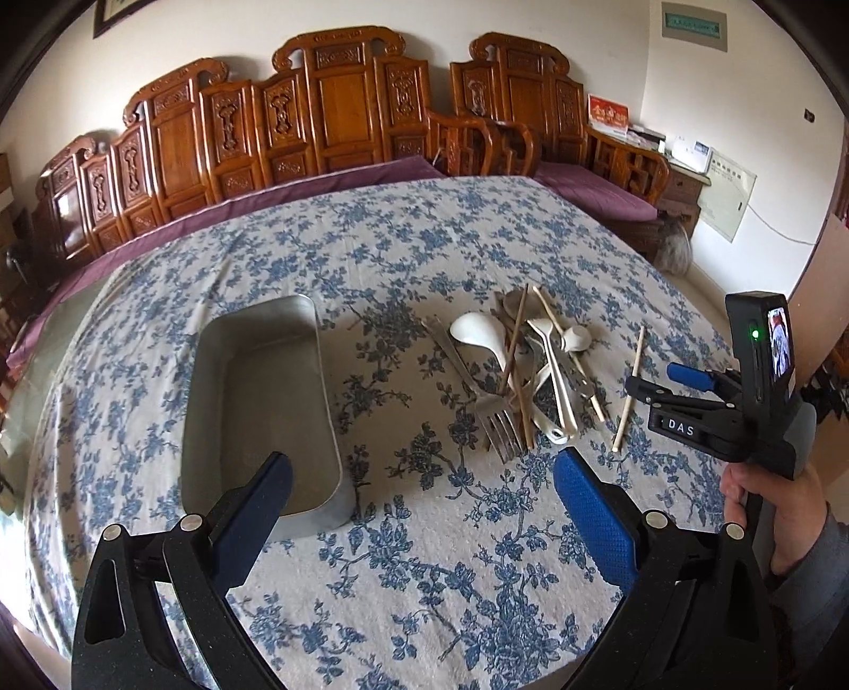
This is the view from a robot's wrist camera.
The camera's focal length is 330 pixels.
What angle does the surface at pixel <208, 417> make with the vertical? approximately 3°
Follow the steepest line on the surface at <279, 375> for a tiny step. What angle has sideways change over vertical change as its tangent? approximately 88°
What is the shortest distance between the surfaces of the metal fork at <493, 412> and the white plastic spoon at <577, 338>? approximately 8.8 cm
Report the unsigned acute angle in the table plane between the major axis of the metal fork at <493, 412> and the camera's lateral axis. approximately 67°
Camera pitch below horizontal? approximately 47°
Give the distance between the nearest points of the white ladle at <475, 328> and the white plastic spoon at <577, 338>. approximately 5.8 cm
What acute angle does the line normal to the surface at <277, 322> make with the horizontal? approximately 5°
